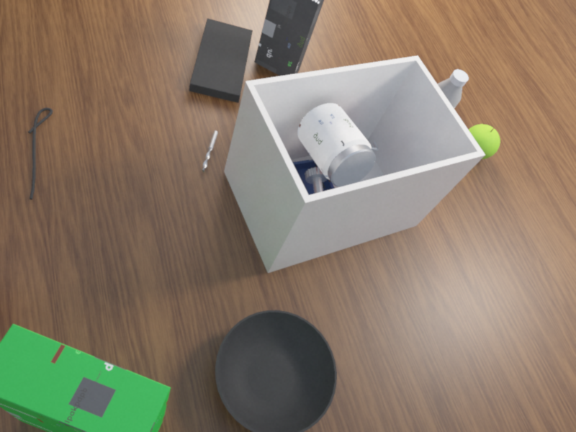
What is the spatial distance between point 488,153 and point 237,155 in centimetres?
52.2

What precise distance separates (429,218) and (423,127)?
0.190m

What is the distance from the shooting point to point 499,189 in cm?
101.2

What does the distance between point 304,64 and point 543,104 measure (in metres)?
0.587

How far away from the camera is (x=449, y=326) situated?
829 mm

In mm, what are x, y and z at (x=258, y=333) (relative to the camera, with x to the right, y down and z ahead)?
(-42, 170, 730)

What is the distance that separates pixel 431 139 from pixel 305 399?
17.61 inches

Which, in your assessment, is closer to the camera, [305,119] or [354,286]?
[305,119]

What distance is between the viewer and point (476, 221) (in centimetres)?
95.5

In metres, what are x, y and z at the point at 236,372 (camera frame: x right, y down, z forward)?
(-0.072, 0.219, 0.702)

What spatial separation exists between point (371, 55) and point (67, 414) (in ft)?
3.083

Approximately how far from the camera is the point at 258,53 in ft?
3.266

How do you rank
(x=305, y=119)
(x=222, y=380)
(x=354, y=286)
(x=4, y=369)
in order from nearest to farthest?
(x=4, y=369), (x=222, y=380), (x=305, y=119), (x=354, y=286)

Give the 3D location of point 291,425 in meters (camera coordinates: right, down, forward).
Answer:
(0.005, 0.279, 0.670)

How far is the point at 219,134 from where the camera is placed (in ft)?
2.977

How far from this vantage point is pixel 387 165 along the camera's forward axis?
0.933 meters

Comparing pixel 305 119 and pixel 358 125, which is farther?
pixel 358 125

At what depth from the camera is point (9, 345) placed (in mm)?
461

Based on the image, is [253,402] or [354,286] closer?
[253,402]

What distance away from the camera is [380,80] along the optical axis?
2.643ft

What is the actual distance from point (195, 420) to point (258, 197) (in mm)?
320

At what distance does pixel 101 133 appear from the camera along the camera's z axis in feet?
2.780

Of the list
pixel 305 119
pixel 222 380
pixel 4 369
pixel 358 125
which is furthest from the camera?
pixel 358 125
